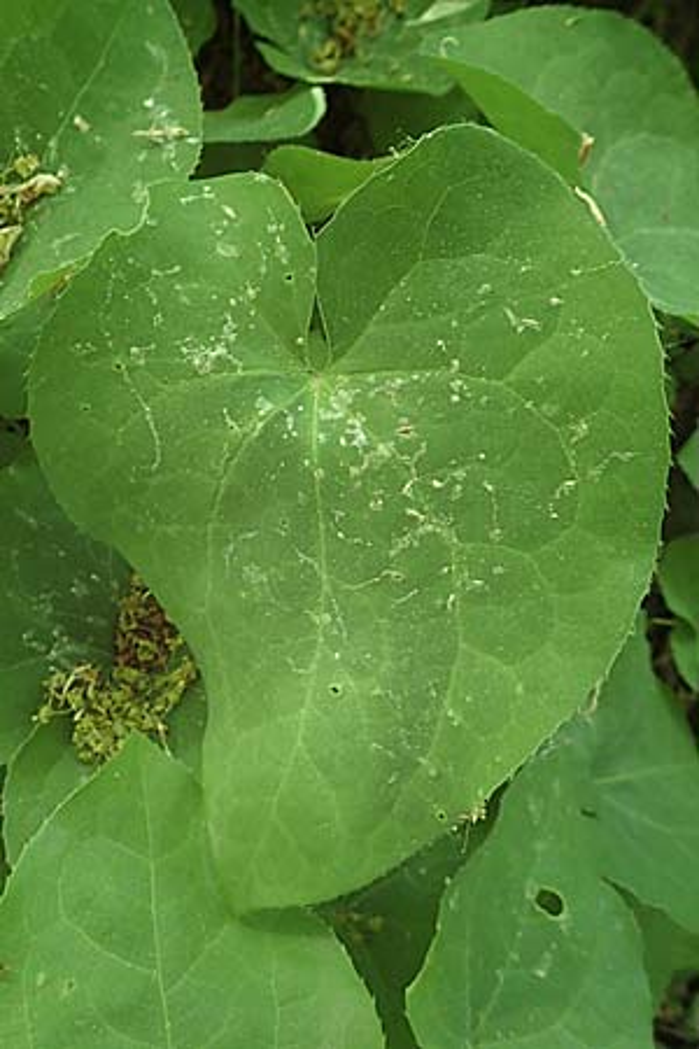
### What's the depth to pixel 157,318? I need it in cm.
46.2

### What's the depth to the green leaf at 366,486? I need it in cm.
45.9

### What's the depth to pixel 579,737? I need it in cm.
56.5

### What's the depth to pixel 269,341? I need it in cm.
46.6

